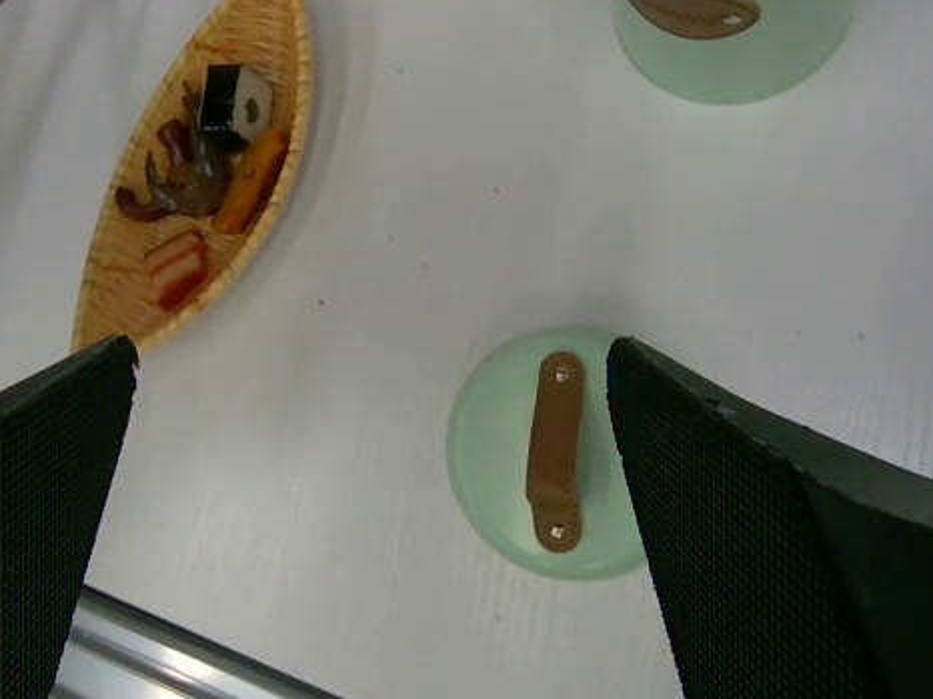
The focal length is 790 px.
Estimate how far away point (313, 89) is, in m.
0.447
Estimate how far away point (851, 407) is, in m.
0.320
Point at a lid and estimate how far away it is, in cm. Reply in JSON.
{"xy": [489, 429], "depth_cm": 34.6}
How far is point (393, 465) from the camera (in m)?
0.381
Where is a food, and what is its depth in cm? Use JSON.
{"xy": [261, 163], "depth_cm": 40.3}
